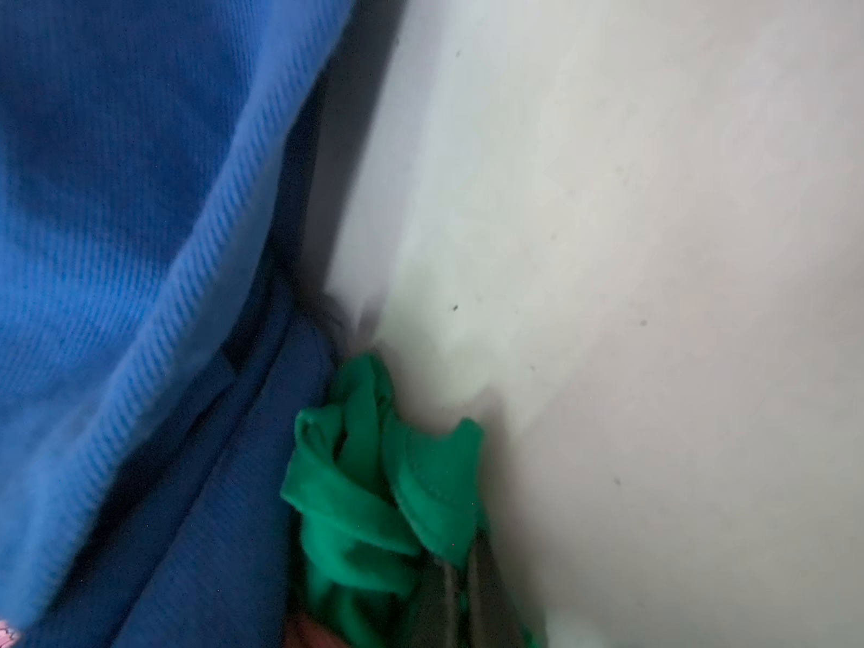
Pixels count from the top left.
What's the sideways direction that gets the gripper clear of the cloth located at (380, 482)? right
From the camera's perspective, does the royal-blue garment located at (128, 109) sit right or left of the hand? left
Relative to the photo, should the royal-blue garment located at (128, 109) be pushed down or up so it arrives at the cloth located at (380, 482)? down
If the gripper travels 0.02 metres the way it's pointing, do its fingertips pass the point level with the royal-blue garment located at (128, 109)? no
